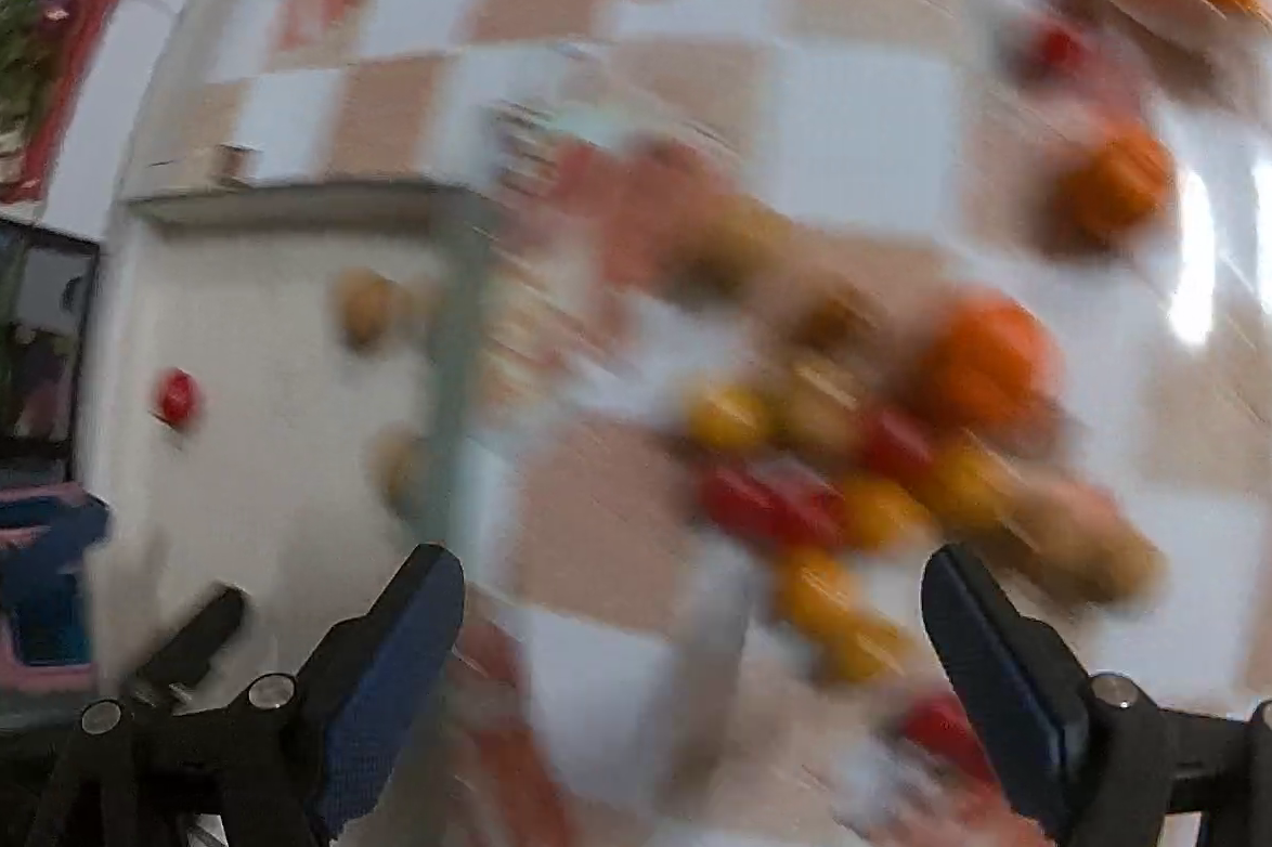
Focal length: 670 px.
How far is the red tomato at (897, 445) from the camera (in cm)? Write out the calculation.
Physical size ≈ 1.7 cm
Endpoints: (885, 477), (910, 415)
Size in the image = sqrt((910 - 885)^2 + (477 - 415)^2) = 67 px
Distance = focal length * physical size / size in the image = 670 * 1.7 / 67 = 17.0 cm
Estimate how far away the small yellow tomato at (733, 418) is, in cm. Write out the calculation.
Physical size ≈ 2.2 cm
Endpoints: (687, 418), (770, 418)
Size in the image = 770 - 687 = 83 px
Distance = focal length * physical size / size in the image = 670 * 2.2 / 83 = 17.8 cm
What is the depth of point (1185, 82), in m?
0.170
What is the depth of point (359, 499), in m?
0.214
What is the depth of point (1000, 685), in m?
0.078
